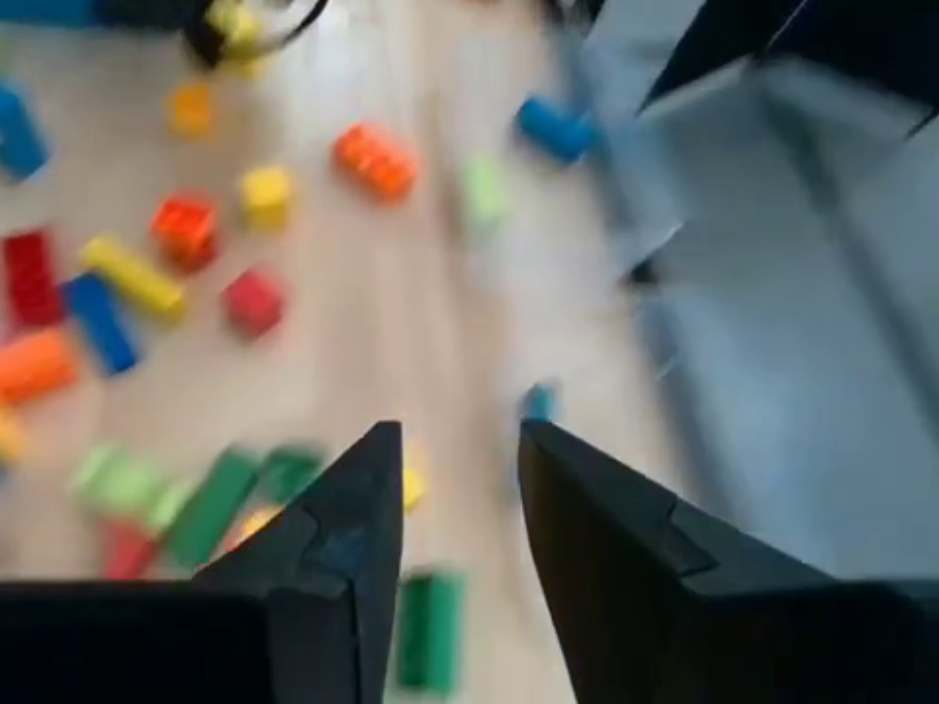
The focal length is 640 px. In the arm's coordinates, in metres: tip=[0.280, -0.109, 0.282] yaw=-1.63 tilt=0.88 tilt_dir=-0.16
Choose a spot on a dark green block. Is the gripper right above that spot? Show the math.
Dark green block: at (196, 530)
Spot straight below the gripper: (354, 635)
Offset right in the image ≈ -0.092 m
Offset up in the image ≈ 0.052 m
Image right, in the arm's axes = (cos(yaw), sin(yaw)) = (cos(-1.63), sin(-1.63)) = (-0.059, -0.998)
Image up, in the arm's axes = (-sin(yaw), cos(yaw)) = (0.998, -0.059)
Move = offset right × image right + offset up × image up = -0.092 × (-0.059, -0.998) + 0.052 × (0.998, -0.059) = (0.057, 0.089) m
Goal = tip + move = (0.280, -0.109) + (0.057, 0.089) = (0.337, -0.020) m
Distance to move = √(0.057² + 0.089²) = 0.106 m
Lined up (within 0.02 m)? 0.106 ≥ 0.02, so no
